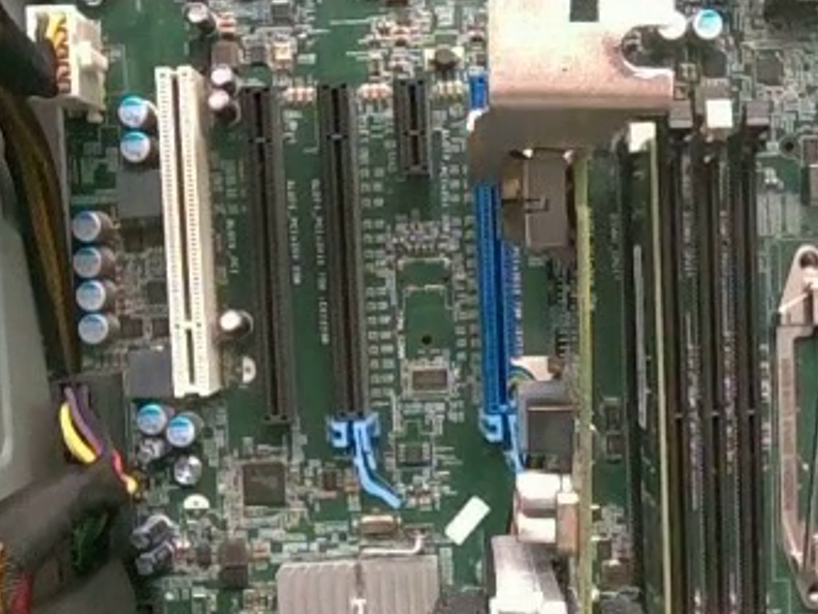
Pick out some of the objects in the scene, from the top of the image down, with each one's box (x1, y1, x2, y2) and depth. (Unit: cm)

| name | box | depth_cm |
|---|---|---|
| white PCI slot | [155, 66, 221, 398] | 25.1 |
| blue PCIe slot | [469, 74, 521, 464] | 26.3 |
| black PCIe slot | [393, 79, 432, 177] | 25.7 |
| black PCIe slot | [238, 86, 295, 422] | 25.6 |
| black PCIe slot | [317, 86, 368, 420] | 25.9 |
| black PCIe slot | [617, 147, 661, 577] | 27.1 |

